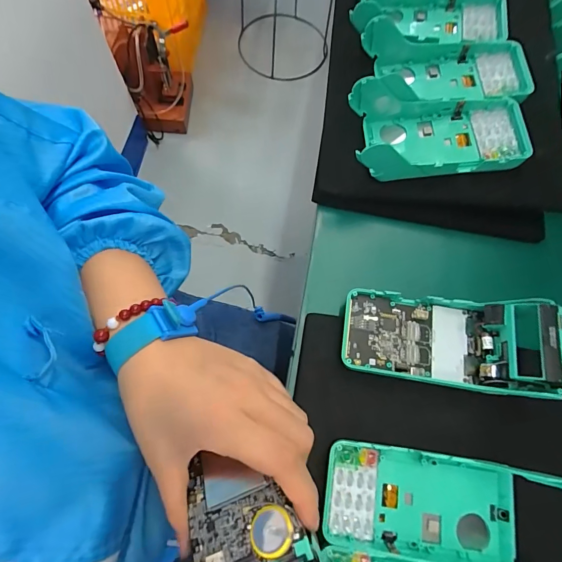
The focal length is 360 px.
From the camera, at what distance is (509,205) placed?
35.5 centimetres

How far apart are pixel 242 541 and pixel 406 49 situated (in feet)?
1.561

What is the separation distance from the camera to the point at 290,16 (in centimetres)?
151.0

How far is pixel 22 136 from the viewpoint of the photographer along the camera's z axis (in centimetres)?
24.8

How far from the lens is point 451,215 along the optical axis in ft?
1.228

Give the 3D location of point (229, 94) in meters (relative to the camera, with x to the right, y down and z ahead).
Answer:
(-0.200, -0.722, 1.380)

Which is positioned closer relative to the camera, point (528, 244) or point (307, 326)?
point (307, 326)

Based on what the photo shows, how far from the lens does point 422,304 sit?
0.336 m

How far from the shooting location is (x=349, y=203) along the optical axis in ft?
1.237

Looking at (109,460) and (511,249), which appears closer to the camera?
(109,460)

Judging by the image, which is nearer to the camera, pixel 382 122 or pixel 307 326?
pixel 307 326

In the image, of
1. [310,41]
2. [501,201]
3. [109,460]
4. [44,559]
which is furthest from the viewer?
[310,41]

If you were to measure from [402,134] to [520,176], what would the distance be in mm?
125

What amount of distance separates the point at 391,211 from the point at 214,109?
123.0 centimetres

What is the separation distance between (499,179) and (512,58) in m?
0.145

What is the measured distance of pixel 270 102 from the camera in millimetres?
1373

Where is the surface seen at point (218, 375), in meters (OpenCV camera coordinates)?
(-0.040, 0.060, 0.227)

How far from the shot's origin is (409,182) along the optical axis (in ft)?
1.187

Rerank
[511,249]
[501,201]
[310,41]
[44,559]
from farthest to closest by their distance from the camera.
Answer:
[310,41], [511,249], [501,201], [44,559]

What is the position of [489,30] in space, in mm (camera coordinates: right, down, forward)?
(239, -287, 409)

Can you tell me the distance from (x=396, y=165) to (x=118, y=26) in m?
1.228

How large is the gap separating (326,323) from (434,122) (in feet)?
0.794

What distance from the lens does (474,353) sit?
0.324m
